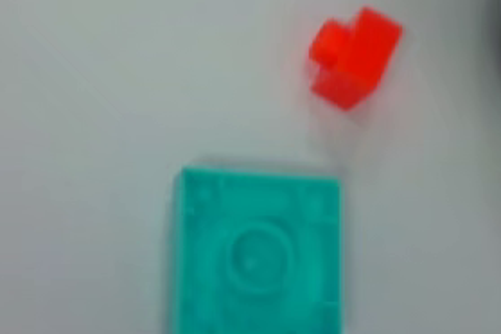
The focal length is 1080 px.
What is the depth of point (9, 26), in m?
0.213
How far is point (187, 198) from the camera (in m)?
0.207
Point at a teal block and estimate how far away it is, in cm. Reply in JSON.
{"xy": [257, 257], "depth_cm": 20.8}
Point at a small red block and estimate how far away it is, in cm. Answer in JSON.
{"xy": [352, 54], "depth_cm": 21.8}
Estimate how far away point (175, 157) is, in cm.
21.5
